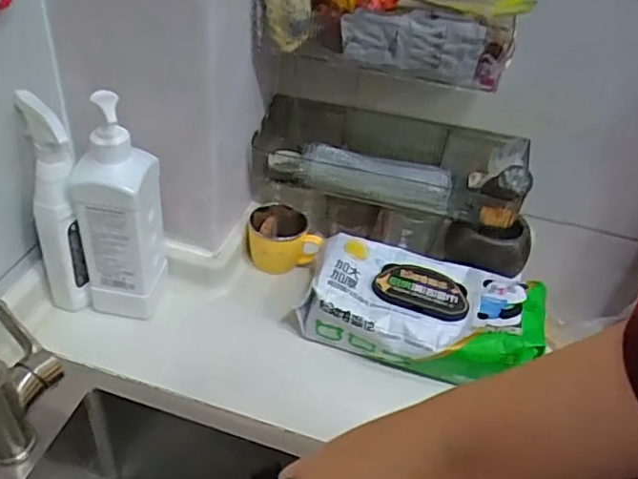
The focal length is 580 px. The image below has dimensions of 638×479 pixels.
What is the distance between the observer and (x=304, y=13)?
61.6cm

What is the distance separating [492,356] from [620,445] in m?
0.352

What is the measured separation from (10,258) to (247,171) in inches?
12.31

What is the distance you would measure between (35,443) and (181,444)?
0.154 m

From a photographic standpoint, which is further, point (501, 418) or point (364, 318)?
point (364, 318)

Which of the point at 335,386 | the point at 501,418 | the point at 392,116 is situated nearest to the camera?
the point at 501,418

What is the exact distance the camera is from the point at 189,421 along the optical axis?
63.0 centimetres

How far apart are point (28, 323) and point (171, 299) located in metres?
0.179

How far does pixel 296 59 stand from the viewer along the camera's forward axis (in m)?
0.689

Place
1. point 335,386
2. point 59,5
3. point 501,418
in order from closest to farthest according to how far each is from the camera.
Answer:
point 501,418, point 59,5, point 335,386

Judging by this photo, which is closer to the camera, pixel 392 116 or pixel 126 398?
pixel 126 398

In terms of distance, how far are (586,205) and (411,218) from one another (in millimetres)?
278

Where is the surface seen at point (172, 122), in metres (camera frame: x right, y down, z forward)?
(-0.172, -0.137, 0.673)

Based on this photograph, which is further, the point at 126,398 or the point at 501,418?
the point at 126,398

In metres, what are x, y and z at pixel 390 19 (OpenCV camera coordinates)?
(0.069, -0.215, 0.575)

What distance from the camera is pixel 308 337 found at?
722mm

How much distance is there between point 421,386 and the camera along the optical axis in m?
0.698

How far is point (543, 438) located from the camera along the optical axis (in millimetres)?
304

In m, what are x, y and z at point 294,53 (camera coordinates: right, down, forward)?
(-0.029, -0.213, 0.669)

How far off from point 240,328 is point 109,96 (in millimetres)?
319

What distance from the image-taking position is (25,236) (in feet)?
2.190

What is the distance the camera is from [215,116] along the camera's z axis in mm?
689

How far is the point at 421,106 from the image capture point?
75.4 cm
